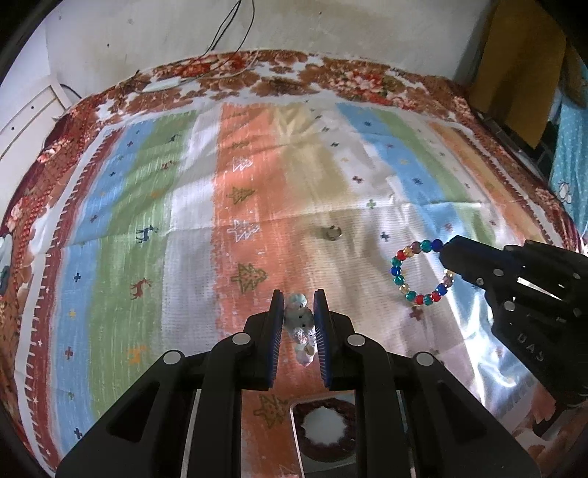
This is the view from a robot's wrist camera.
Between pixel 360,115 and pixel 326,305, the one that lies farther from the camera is pixel 360,115.
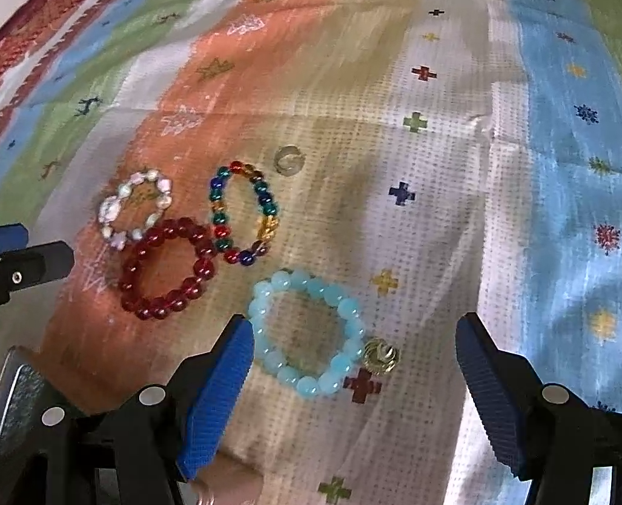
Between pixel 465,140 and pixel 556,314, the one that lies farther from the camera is pixel 465,140.
